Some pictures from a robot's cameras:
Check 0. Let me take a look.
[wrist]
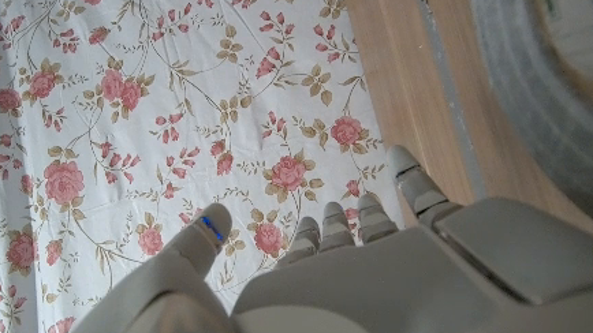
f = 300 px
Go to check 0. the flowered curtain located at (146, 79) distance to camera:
0.545 meters
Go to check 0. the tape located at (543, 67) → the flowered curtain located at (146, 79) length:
0.587 meters
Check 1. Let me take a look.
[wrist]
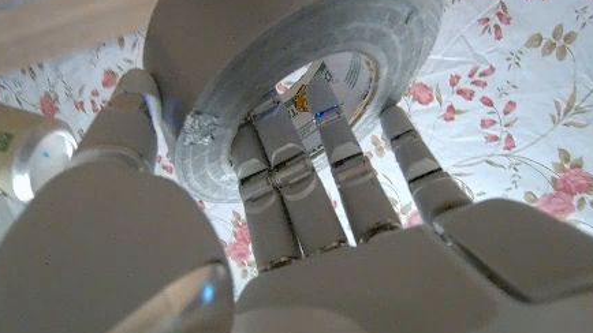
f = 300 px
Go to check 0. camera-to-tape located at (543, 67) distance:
0.084 meters
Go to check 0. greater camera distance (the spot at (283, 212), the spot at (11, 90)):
the spot at (11, 90)
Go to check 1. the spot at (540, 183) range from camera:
0.514 meters
